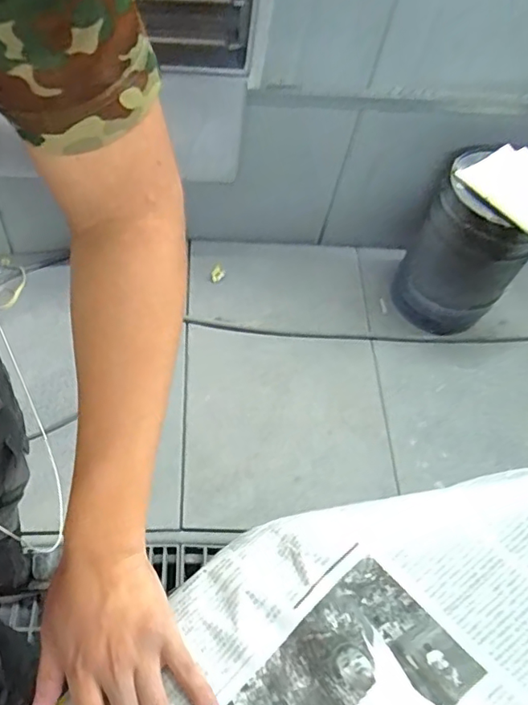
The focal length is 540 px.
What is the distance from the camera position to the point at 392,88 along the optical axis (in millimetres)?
1372

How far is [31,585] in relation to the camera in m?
0.97

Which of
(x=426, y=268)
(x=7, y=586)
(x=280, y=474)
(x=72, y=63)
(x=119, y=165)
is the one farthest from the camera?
(x=426, y=268)

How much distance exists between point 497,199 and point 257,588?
1.36 meters

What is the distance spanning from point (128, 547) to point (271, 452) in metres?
0.88

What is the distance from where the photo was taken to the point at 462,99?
1.38 m

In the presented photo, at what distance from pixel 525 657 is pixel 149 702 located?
0.25 m

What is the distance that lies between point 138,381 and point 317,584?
7.60 inches

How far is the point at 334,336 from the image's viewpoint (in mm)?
1491

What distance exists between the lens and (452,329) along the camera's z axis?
150.2 cm

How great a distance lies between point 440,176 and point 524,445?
27.89 inches

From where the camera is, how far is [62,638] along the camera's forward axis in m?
0.34

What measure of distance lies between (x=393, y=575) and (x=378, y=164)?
1326 millimetres

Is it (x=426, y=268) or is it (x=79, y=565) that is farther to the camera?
(x=426, y=268)

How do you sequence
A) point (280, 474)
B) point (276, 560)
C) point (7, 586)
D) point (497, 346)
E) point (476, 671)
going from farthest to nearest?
1. point (497, 346)
2. point (280, 474)
3. point (7, 586)
4. point (276, 560)
5. point (476, 671)

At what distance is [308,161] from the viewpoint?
1517 millimetres

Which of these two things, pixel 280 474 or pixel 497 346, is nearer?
pixel 280 474

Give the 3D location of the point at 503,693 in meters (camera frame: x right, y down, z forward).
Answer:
(0.152, 0.220, 0.344)

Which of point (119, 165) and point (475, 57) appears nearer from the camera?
point (119, 165)

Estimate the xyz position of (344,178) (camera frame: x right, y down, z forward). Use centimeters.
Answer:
(19.9, -44.9, 155.9)

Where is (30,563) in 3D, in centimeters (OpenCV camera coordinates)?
(-48.3, 43.6, 101.3)

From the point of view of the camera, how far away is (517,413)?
145.4cm

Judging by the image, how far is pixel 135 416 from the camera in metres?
0.35
